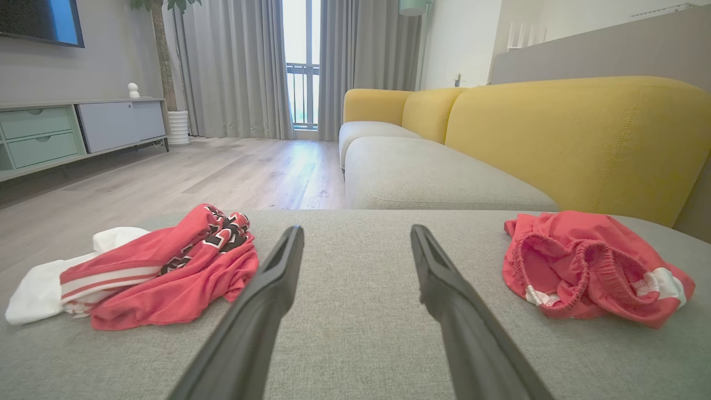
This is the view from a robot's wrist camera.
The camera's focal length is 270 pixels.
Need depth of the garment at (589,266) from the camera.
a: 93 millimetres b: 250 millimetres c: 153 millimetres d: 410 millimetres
b: 250 millimetres
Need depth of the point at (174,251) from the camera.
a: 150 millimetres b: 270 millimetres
b: 270 millimetres
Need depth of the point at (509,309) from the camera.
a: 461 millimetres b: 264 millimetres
b: 264 millimetres
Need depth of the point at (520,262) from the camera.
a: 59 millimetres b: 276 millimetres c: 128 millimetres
b: 276 millimetres
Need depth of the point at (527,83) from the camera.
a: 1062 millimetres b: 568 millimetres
a: 1062 millimetres
